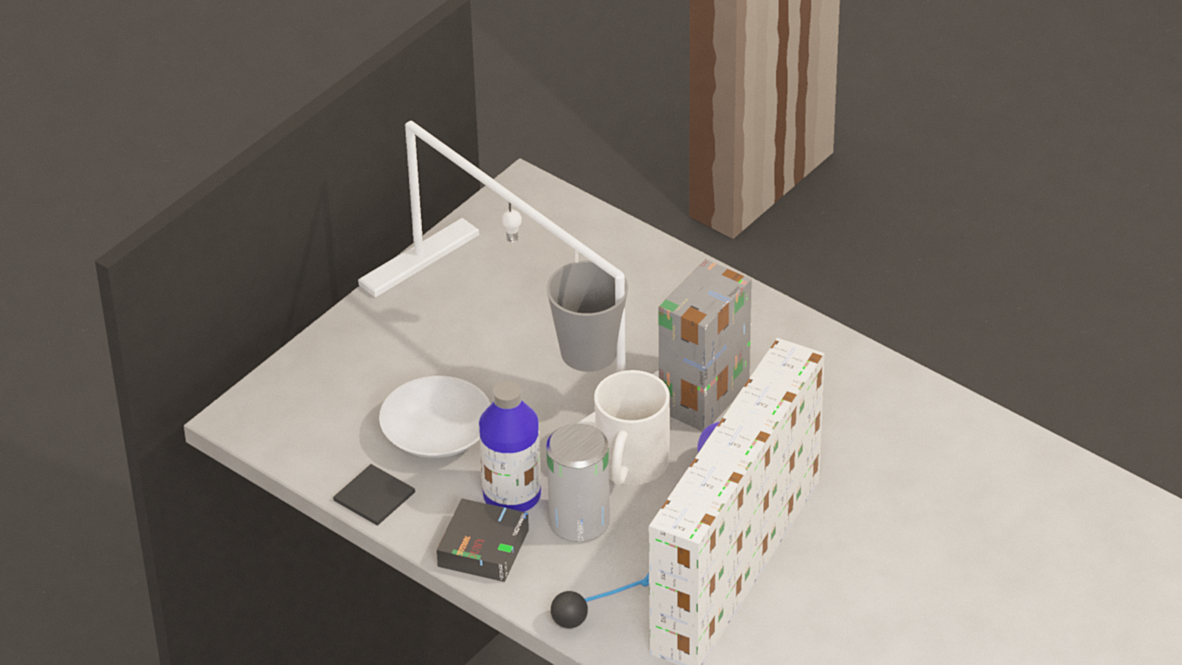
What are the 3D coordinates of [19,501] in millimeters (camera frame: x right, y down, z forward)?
(-849, 252, 4894)

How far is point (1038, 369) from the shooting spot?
5062mm

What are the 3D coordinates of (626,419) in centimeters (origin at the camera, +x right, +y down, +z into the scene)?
(4.0, 9.7, 364.8)

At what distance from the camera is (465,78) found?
3990mm

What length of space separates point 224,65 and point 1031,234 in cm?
141.5

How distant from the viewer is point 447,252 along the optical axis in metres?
3.888

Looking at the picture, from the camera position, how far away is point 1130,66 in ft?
18.371

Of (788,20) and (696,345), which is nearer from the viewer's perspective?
(696,345)

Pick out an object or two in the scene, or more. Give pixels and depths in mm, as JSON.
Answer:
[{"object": "bulb", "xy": [512, 224], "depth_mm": 3659}, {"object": "tile", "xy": [374, 494], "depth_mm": 3595}]

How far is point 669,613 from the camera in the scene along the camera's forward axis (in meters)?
3.368

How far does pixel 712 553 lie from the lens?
332.6 centimetres

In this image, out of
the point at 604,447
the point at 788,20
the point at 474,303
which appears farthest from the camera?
the point at 788,20

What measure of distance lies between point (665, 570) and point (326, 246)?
778mm

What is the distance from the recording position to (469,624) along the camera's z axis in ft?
15.097

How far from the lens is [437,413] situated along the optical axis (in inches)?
145.23

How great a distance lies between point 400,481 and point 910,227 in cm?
187.6

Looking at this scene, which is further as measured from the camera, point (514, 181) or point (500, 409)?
point (514, 181)

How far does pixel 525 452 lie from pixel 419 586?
3.142 ft
